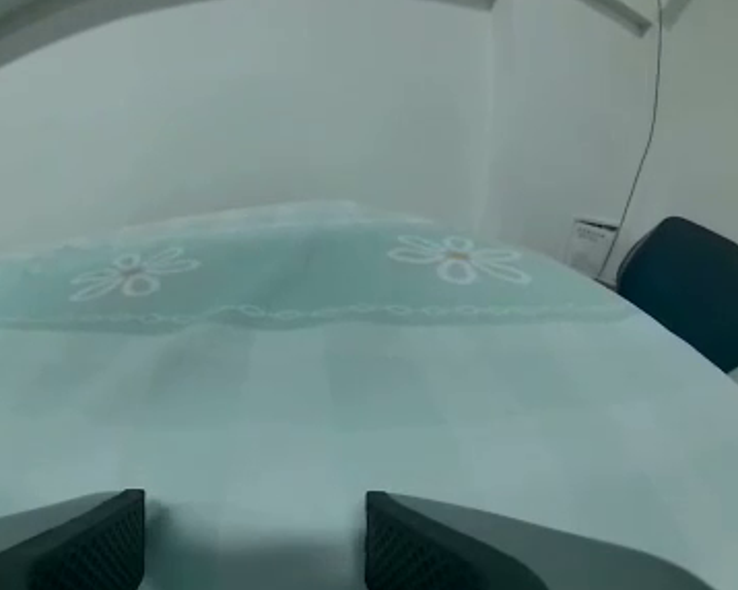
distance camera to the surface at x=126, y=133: 0.647 m
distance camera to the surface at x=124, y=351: 0.156 m
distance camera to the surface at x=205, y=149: 0.749 m
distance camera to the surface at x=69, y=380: 0.123 m
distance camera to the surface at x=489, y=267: 0.334 m
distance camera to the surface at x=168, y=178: 0.739 m
